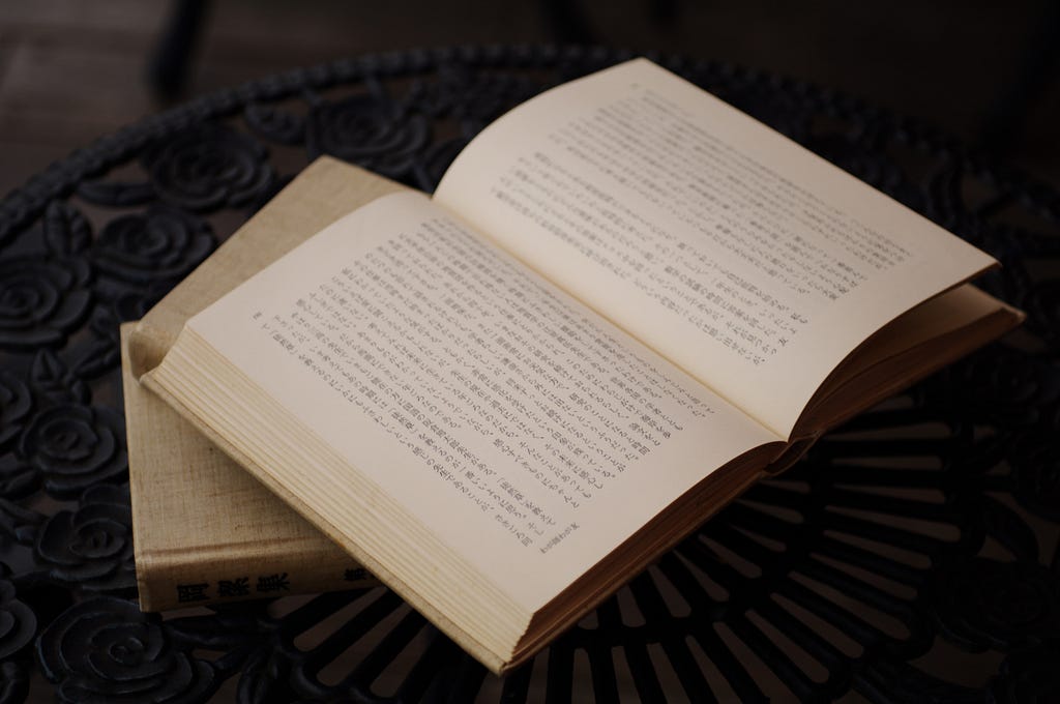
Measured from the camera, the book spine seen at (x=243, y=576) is 64.3 cm away.
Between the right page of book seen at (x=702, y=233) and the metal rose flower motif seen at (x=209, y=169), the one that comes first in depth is the right page of book.
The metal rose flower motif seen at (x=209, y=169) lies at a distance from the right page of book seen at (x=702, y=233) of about 25.4 cm.
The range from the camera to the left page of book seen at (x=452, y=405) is 62.5 cm.
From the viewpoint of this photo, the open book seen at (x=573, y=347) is 64.8 cm away.
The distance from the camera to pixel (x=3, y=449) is 70.4 cm.
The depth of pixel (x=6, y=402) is 72.0 cm.
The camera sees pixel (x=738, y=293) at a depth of 66.4 cm.
